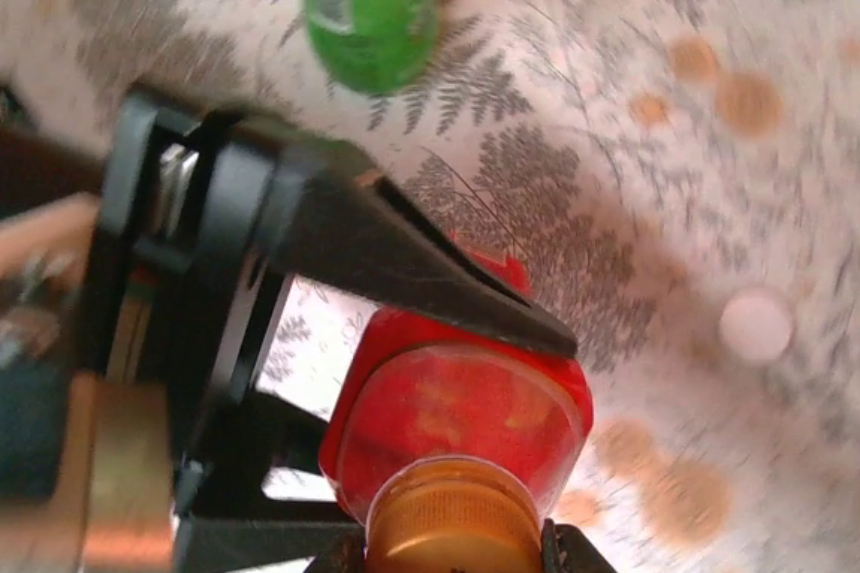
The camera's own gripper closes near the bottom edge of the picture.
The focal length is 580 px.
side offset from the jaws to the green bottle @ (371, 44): Left 3.5 cm.
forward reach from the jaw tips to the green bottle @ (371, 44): 24.8 cm.
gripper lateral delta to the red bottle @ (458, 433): Right 0.2 cm.
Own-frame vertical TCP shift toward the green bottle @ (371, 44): Up.
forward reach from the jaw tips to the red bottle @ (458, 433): 3.1 cm.
